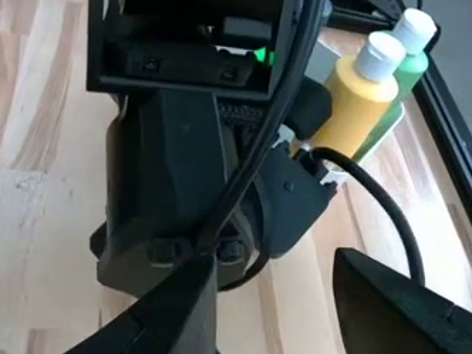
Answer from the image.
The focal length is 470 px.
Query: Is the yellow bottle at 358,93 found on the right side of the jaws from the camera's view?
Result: yes
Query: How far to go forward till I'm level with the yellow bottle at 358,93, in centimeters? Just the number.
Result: 21.7
